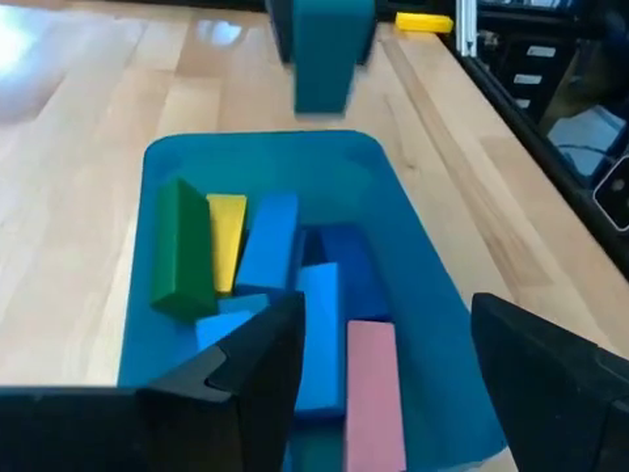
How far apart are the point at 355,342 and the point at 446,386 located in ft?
0.146

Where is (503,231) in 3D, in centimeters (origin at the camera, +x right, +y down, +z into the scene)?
(13.9, -0.3, 30.2)

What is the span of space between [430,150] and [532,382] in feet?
1.057

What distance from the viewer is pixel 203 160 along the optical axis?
0.792 feet

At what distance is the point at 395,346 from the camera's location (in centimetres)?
19.8

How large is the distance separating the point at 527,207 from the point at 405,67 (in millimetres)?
248

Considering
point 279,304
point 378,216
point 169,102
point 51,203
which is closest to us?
point 279,304

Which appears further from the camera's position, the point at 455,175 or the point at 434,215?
the point at 455,175

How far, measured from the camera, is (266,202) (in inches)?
9.35

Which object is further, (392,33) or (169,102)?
(392,33)

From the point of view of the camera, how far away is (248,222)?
25.2cm

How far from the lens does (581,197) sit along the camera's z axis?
32.6 cm

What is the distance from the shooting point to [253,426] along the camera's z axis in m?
0.066

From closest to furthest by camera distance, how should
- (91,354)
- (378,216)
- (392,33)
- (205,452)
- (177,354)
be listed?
(205,452) < (177,354) < (91,354) < (378,216) < (392,33)

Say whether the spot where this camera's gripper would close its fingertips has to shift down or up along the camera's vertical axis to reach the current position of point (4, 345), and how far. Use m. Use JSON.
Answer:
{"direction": "down", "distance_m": 0.033}

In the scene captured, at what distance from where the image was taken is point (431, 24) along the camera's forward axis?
0.568 metres

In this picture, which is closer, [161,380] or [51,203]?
[161,380]

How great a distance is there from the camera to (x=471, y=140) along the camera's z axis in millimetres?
388

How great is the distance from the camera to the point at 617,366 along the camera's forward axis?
6.4 cm

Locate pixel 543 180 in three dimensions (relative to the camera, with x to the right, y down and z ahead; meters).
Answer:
(0.197, -0.048, 0.352)

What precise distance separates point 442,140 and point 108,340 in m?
0.309

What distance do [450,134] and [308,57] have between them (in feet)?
0.914

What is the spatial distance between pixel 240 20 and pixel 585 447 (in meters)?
0.589

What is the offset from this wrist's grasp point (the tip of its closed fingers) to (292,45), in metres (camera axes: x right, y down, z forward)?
(-0.024, -0.087, 0.040)

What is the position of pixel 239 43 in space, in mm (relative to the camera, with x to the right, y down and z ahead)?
(-86, -220, 493)

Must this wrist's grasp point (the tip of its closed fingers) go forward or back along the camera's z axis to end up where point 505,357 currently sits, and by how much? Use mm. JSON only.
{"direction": "back", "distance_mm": 27}

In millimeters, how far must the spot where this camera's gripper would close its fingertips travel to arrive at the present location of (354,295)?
118
